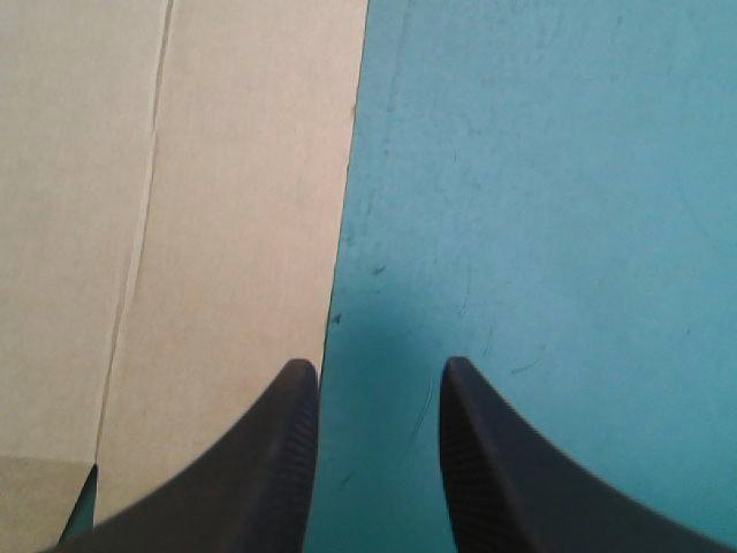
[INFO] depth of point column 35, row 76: 29.2 cm
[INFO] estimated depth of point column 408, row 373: 27.8 cm
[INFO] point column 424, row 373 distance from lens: 27.8 cm
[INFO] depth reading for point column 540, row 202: 28.7 cm
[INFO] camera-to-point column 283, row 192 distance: 28.8 cm
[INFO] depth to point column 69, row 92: 29.2 cm
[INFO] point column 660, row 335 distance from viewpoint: 27.9 cm
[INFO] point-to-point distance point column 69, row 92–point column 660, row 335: 31.8 cm
